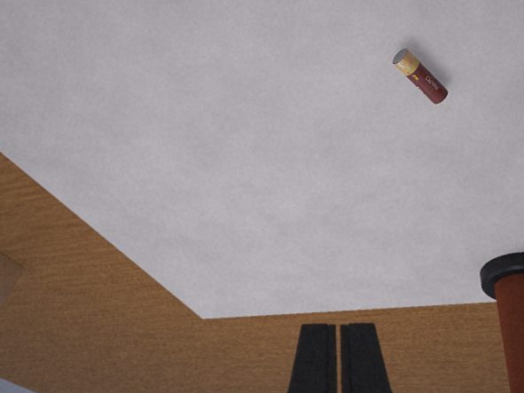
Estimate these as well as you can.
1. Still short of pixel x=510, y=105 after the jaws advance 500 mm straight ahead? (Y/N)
N
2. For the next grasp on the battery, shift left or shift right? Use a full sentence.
Relative to my fingers, the battery is on my right.
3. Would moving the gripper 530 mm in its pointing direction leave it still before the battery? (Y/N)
N
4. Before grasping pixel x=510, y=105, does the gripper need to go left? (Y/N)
N
